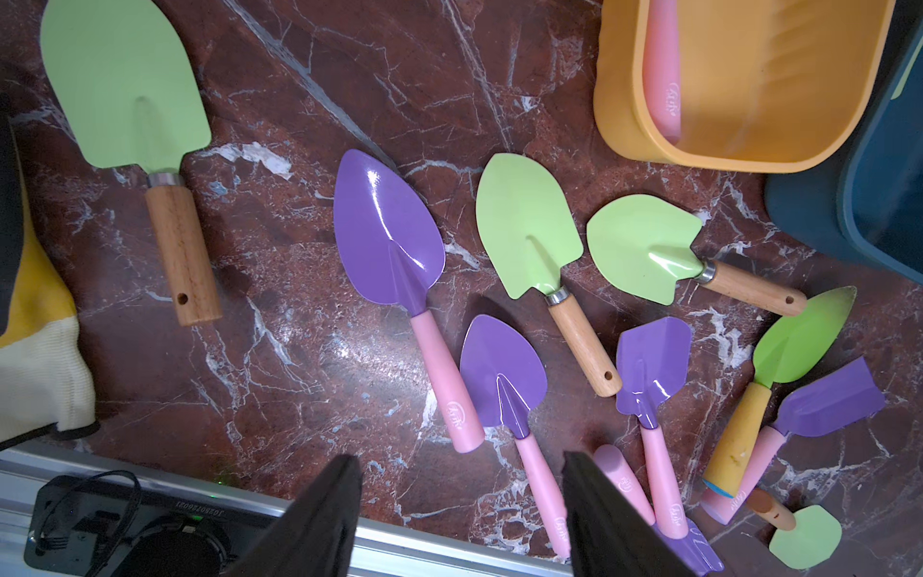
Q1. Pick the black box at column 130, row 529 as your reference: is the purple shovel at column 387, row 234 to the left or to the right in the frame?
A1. Right.

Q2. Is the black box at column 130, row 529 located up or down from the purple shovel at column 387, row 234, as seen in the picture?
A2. Down.

